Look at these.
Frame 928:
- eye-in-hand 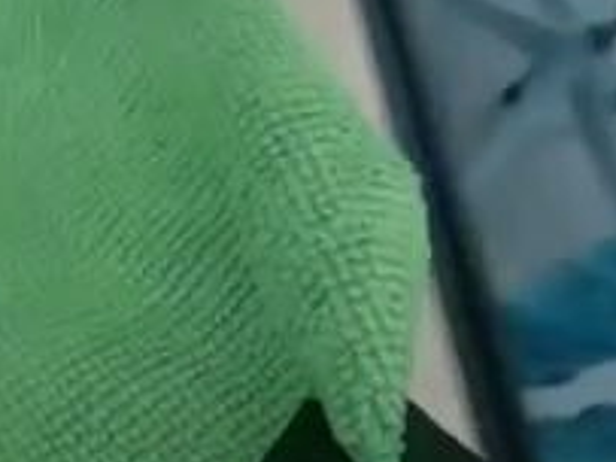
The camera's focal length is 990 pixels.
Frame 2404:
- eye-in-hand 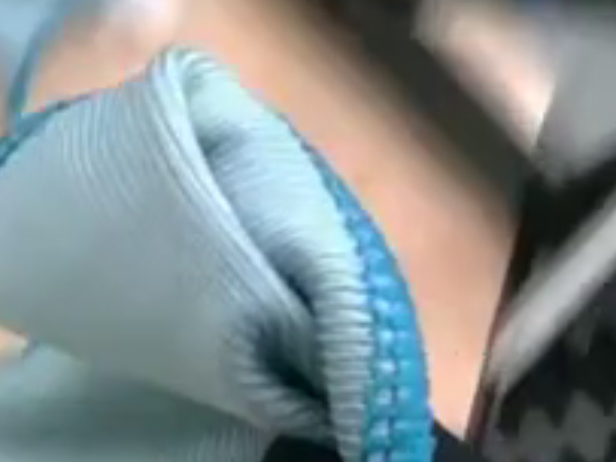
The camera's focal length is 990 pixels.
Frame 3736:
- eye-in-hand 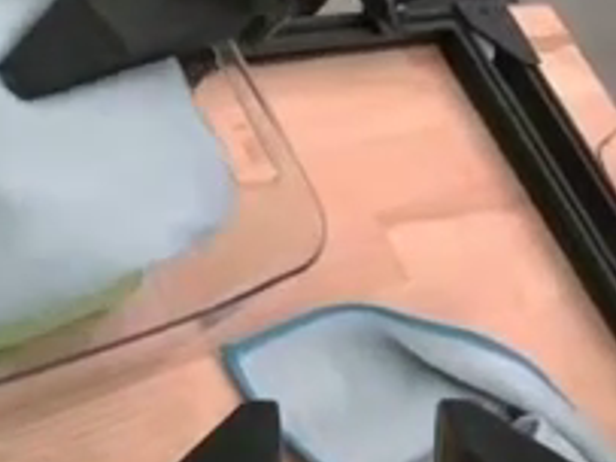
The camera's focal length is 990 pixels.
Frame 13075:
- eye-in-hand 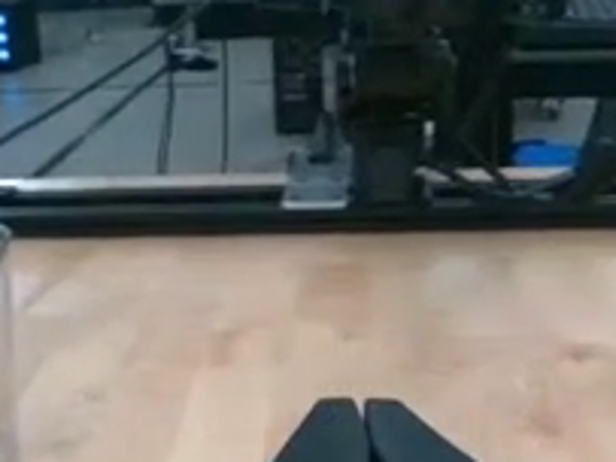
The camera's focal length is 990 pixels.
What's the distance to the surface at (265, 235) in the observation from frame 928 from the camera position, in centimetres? Somewhere near 12.7 cm.
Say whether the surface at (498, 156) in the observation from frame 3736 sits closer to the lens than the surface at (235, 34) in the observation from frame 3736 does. No
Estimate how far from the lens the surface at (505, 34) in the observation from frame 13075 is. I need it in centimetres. Maybe 114.5 cm.
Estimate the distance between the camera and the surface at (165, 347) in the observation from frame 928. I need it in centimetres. 13.6 cm.
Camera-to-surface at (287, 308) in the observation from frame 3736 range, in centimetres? Roughly 53.0 cm.
